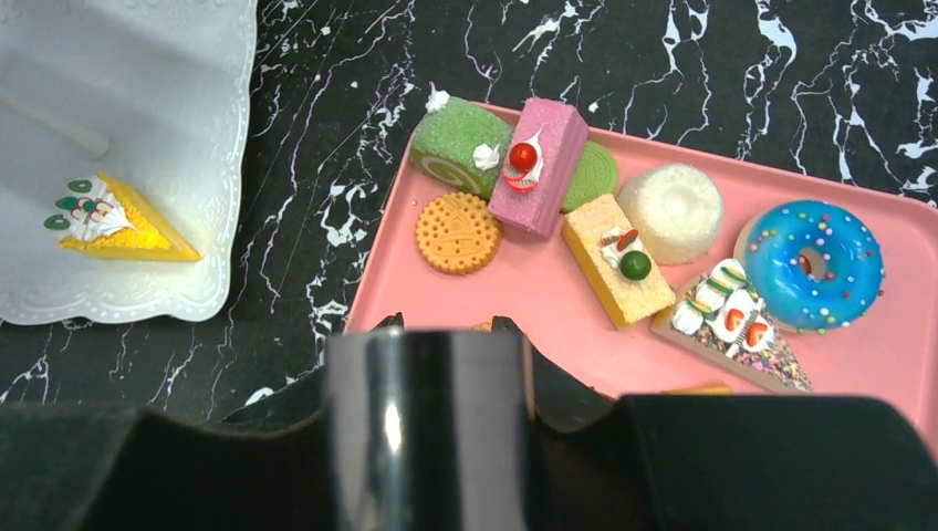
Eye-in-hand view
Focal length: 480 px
In this photo, the way the pink pastry must go, left or right, to reach the pink-red tray @ <871, 360> is right.
The vertical direction in the picture that takes the blue doughnut to the pink pastry is up.
Horizontal move in the image needed to bring the green roll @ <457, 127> to the blue doughnut: right.
For the green roll versus the pink-red tray @ <871, 360> in the camera frame, the vertical direction is up.
